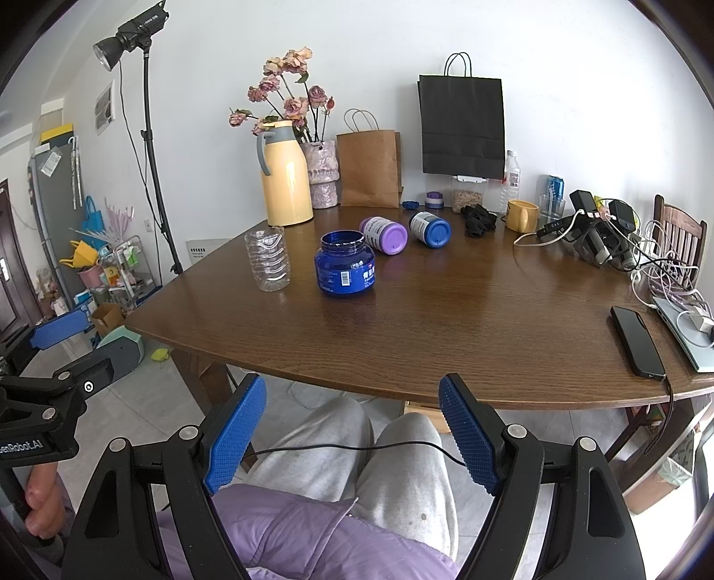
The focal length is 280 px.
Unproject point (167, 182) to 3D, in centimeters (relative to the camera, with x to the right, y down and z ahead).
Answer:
(-99.6, -64.3, 112.4)

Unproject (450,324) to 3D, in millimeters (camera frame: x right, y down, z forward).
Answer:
(123, 29, 332)

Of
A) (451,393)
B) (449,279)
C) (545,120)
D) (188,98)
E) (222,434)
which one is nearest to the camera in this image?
(222,434)

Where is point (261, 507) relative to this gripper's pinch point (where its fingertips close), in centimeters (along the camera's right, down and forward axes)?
(-9.4, 17.4, 8.3)

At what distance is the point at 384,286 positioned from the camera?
0.422 metres

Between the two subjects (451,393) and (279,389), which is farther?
(279,389)

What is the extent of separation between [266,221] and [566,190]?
3.380ft

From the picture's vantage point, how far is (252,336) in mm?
339

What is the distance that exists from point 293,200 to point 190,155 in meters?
0.797

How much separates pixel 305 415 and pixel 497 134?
3.911ft

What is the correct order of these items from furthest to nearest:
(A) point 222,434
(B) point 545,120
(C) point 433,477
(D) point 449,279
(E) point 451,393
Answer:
(B) point 545,120 → (D) point 449,279 → (C) point 433,477 → (E) point 451,393 → (A) point 222,434

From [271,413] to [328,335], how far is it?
87.9cm

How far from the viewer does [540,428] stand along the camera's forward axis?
31.66 inches

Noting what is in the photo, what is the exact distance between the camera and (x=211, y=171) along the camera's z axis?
1.034m

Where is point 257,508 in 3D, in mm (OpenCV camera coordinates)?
(-96, 210, 209)

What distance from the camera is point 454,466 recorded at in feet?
2.554

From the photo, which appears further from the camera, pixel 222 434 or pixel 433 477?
pixel 433 477

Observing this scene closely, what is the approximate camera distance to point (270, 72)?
0.572 metres

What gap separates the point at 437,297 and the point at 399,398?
0.603ft

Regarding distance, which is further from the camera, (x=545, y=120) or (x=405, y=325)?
(x=545, y=120)

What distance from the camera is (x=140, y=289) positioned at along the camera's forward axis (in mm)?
1506

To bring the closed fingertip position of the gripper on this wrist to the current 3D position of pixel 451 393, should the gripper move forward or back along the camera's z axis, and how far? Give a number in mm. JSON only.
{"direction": "back", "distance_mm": 31}

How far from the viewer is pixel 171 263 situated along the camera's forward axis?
1.436 metres

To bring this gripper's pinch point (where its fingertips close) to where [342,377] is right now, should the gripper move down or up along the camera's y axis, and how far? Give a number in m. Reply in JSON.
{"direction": "down", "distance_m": 0.041}

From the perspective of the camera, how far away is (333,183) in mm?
880

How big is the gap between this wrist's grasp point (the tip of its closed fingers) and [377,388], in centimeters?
14.0

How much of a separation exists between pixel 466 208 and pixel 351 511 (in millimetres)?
777
